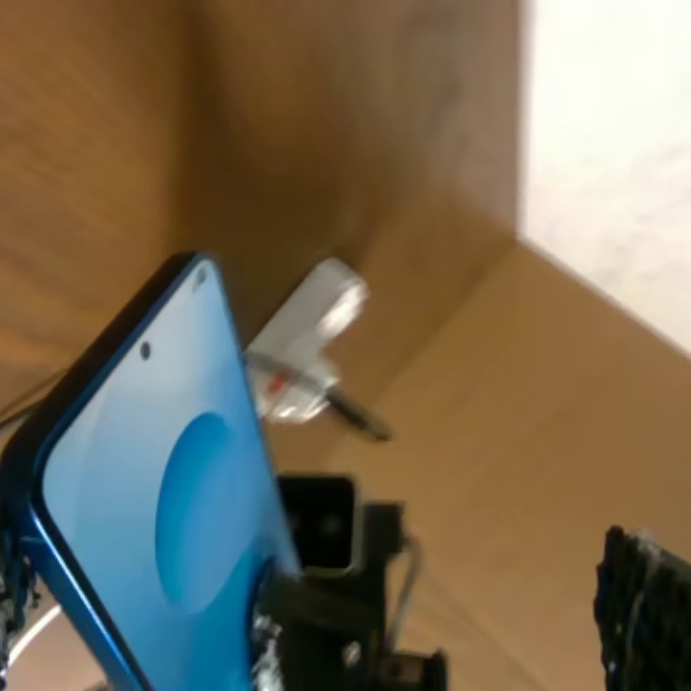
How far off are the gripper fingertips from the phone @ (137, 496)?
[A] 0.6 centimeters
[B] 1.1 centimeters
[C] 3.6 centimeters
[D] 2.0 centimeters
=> [C] 3.6 centimeters
